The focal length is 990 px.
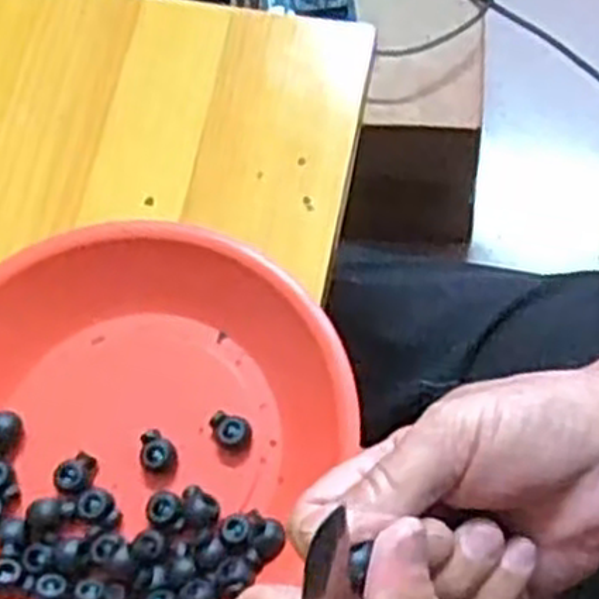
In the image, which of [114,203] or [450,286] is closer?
[114,203]

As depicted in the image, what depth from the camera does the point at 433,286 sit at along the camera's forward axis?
612 millimetres

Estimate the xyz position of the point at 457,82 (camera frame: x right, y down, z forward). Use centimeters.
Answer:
(12.7, -17.2, 78.5)

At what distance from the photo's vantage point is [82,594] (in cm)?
42.8

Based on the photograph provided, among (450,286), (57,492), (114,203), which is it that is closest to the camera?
(57,492)

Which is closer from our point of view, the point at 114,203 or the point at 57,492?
the point at 57,492

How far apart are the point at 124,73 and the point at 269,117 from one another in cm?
7.7

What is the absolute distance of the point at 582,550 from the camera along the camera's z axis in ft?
1.071

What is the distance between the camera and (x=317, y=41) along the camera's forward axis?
50.7 cm

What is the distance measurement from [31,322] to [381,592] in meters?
0.240

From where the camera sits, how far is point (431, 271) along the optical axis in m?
0.621

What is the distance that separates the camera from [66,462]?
17.64 inches

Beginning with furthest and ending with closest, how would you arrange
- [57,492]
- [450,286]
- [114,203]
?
[450,286] > [114,203] > [57,492]

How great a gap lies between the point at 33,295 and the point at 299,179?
0.133 metres

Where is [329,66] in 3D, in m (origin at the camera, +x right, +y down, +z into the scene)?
(0.016, -0.115, 0.501)

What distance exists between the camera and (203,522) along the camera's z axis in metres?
0.432

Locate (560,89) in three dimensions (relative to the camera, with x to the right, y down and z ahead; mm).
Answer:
(279, -225, 1038)

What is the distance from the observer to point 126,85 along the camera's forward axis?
51.8cm

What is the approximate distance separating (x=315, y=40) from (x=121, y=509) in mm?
245

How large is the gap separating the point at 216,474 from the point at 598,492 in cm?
18.5

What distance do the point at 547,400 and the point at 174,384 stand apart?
0.203m

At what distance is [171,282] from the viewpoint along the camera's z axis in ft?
1.528
